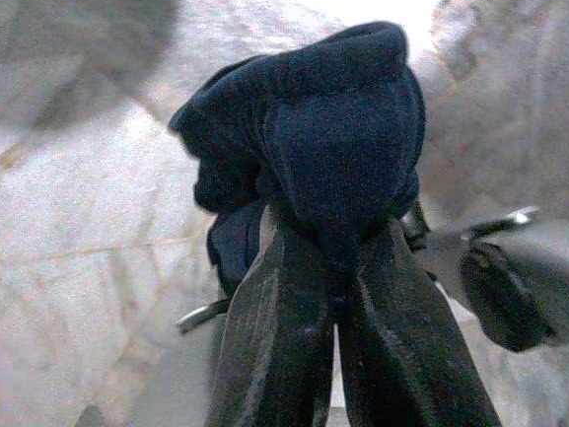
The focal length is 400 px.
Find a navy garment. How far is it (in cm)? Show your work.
Location: (318, 123)
Edges: (279, 54), (343, 265)
Span in the image = sqrt((343 - 279)^2 + (265 - 54)^2) = 220 px
Physical span ≈ 4.0 cm
Distance = focal length * physical span / span in the image = 400 * 4.0 / 220 = 7.3 cm
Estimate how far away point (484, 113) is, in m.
0.609
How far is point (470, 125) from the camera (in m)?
0.609
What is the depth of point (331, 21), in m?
0.574
